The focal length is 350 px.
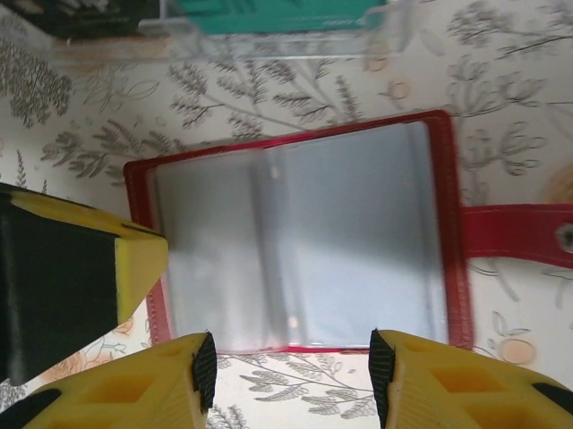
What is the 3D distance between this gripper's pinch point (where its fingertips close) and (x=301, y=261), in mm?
72

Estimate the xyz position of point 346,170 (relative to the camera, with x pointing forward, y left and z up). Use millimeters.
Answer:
(159, -26, 20)

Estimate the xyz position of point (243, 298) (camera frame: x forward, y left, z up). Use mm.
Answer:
(168, 22, -41)

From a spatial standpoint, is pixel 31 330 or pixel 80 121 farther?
pixel 80 121

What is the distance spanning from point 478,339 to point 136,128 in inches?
7.74

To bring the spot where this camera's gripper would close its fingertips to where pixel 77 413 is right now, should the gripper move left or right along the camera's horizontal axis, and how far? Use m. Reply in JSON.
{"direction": "left", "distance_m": 0.036}

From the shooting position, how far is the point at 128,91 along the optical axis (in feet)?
0.62

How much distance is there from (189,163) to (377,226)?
9.5cm

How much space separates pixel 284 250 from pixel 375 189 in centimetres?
5.0

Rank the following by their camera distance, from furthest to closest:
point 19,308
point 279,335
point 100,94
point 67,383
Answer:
point 100,94
point 279,335
point 19,308
point 67,383

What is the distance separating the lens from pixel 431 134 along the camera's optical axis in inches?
5.84

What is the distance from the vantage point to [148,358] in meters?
0.07

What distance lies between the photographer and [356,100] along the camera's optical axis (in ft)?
0.51

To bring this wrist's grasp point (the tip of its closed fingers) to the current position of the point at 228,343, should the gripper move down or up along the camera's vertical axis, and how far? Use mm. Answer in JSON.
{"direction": "down", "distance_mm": 29}

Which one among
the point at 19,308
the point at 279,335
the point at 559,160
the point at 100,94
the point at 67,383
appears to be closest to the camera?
the point at 67,383

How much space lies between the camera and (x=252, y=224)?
0.538 feet

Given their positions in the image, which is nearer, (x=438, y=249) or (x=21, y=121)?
(x=438, y=249)

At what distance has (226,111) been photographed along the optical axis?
17.4 cm

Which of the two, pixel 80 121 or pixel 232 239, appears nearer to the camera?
pixel 232 239

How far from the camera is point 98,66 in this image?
0.635ft

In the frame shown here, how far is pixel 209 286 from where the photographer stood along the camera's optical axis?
0.17 metres

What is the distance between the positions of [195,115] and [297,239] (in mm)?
82

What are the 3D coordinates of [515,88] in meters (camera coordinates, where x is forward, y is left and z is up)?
(0.139, -0.091, 0.051)

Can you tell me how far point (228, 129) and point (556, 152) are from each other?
0.465 ft

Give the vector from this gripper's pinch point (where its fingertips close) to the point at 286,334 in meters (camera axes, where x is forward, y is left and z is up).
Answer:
(0.076, 0.003, -0.023)

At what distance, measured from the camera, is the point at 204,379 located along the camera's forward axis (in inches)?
3.32
